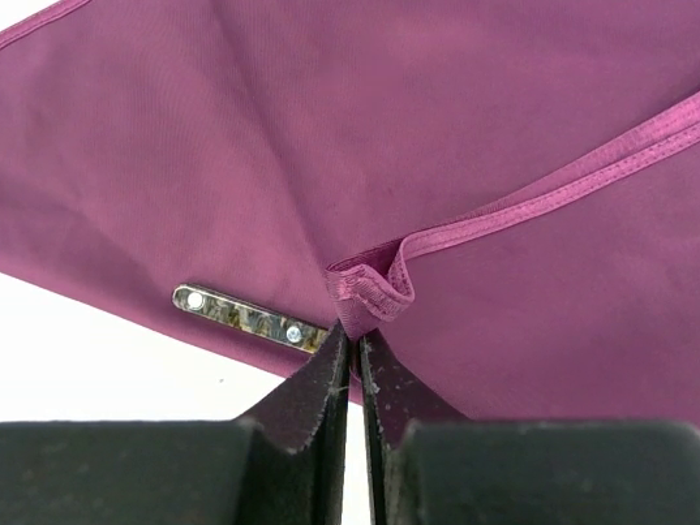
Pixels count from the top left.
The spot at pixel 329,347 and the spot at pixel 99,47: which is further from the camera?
spot at pixel 99,47
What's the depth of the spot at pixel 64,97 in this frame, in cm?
24.2
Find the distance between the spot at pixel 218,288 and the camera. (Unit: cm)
23.0
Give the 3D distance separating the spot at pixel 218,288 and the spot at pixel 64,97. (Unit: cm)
11.9
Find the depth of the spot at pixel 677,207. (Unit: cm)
21.3
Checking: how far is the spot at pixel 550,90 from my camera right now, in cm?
22.3
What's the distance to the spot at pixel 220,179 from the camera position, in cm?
23.3
